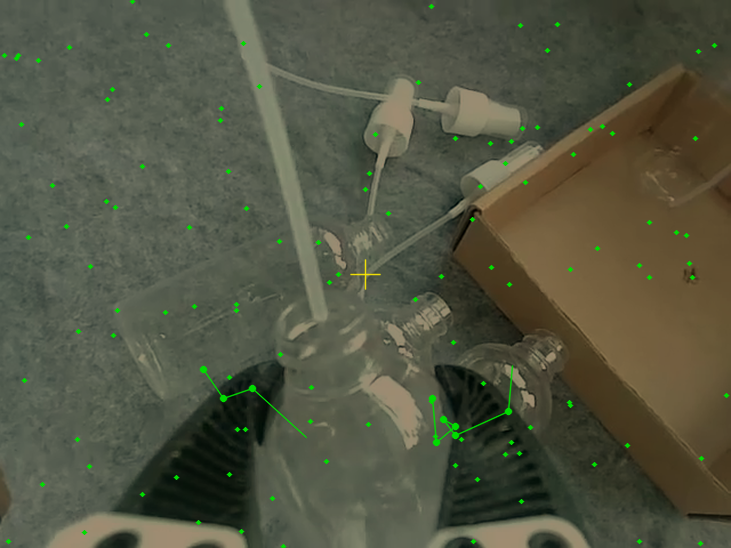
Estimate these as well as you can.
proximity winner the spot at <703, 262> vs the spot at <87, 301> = spot at <87, 301>
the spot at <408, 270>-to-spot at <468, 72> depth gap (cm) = 5.6
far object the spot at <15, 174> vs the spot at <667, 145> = spot at <667, 145>
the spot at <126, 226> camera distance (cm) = 23.4
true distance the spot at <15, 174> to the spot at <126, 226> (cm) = 6.0
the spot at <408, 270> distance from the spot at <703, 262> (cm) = 14.8
